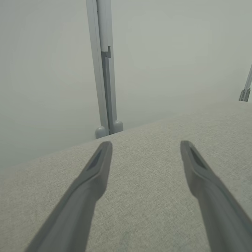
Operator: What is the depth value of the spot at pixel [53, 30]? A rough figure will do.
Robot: 47 centimetres
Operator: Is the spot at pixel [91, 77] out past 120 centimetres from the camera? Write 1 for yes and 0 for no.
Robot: 0
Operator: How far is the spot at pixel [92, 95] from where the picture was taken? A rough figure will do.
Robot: 59 centimetres
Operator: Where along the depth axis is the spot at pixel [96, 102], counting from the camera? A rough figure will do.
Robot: 61 centimetres
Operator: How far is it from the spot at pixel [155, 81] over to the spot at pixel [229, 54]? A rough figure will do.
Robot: 50 centimetres
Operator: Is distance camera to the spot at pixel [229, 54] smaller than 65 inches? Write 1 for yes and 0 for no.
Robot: 1
